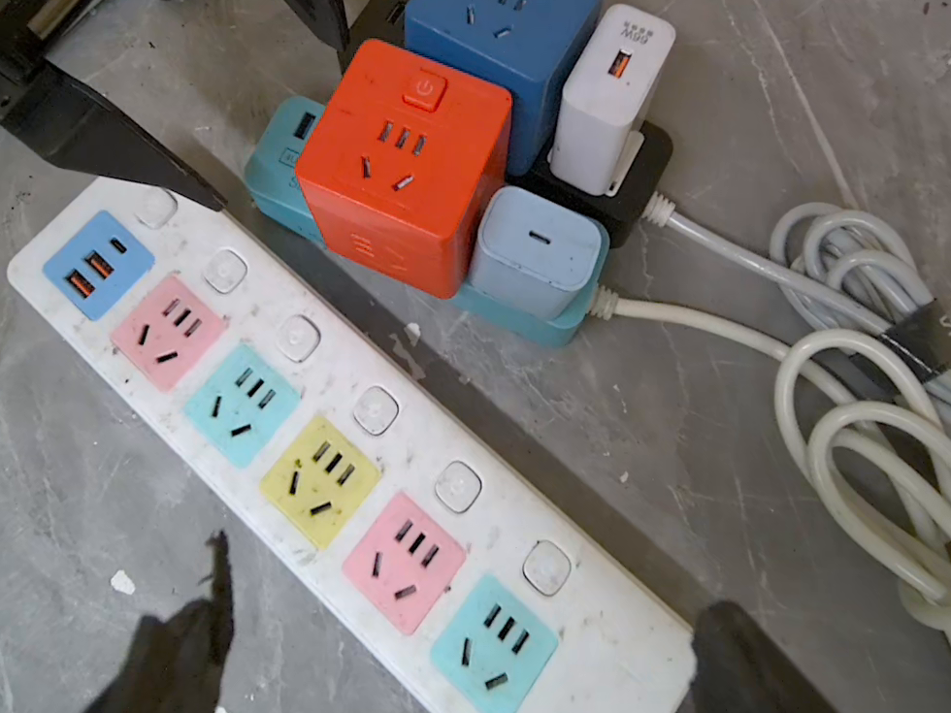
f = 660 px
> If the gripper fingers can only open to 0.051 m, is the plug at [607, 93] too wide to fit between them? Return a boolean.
False
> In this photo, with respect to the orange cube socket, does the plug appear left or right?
right
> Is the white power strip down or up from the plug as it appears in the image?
down
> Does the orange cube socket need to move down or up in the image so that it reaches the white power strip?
down
